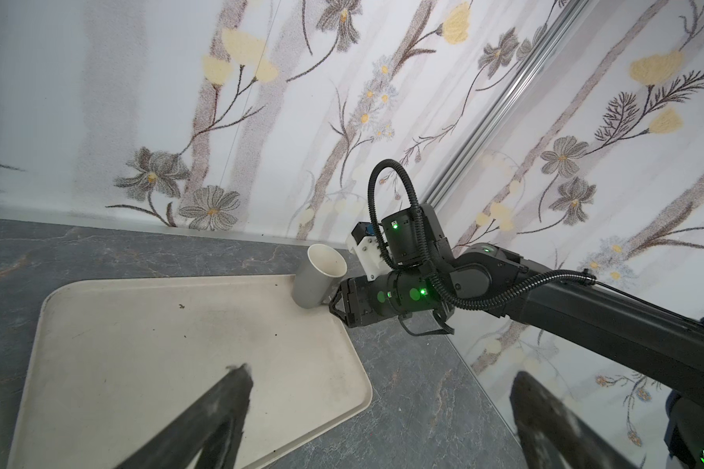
Query: Do you know how far the fingertips are from the grey cup at (x=315, y=287), in cm?
Result: About 39.8 cm
